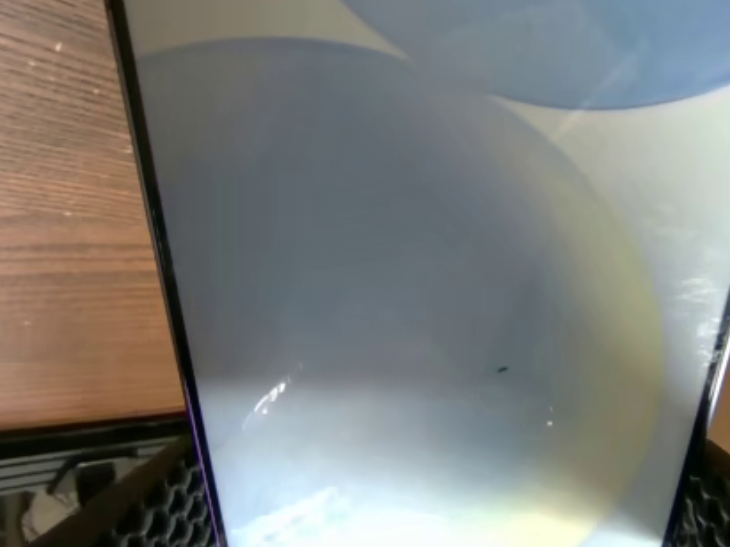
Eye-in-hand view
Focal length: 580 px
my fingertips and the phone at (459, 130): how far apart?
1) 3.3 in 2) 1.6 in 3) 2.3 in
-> 3
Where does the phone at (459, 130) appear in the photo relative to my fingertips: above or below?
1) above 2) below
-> 1
